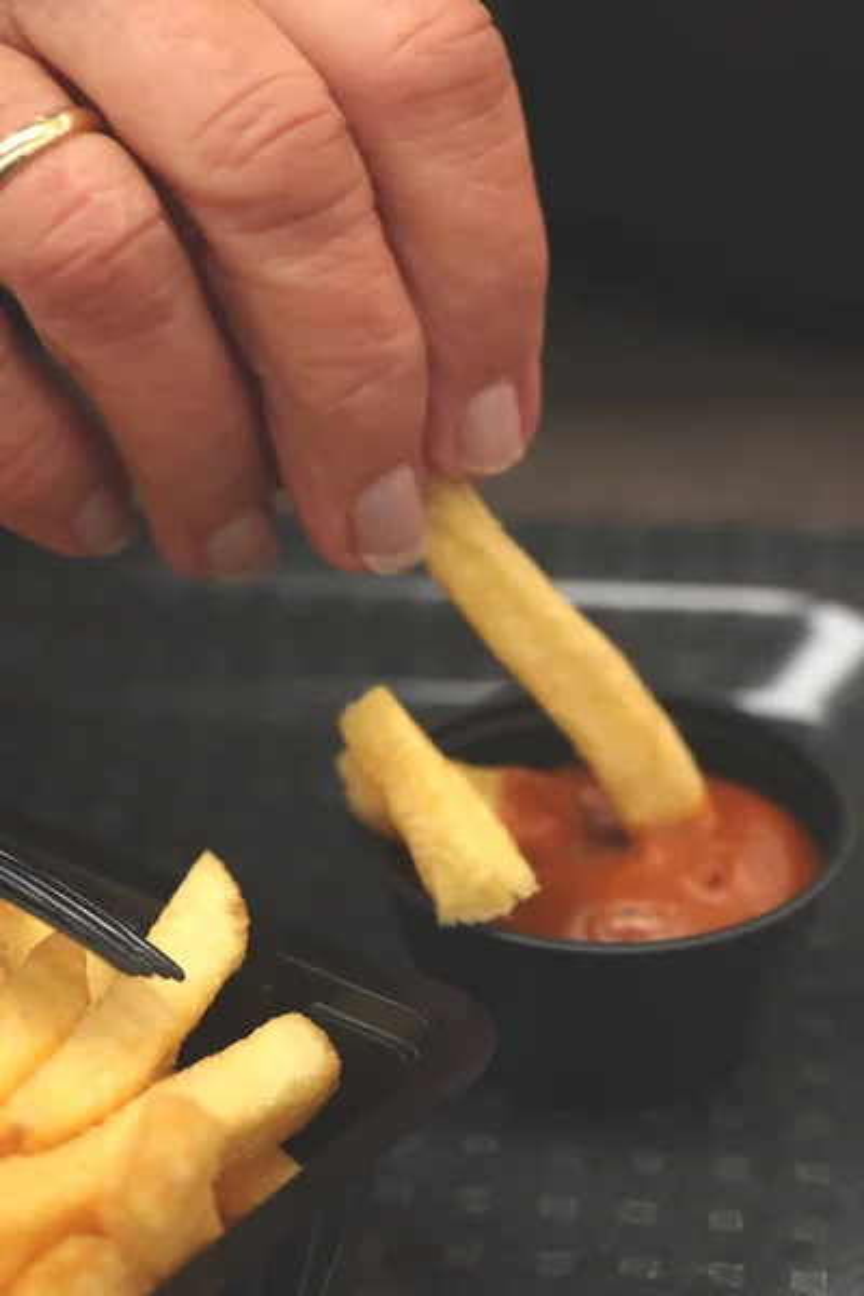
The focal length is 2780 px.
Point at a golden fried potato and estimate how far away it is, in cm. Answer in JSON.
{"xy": [560, 664], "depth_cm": 36.6}
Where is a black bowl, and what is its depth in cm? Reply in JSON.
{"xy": [623, 986], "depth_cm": 35.5}
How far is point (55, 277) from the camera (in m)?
0.325
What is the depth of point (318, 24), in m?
0.331
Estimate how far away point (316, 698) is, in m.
0.459
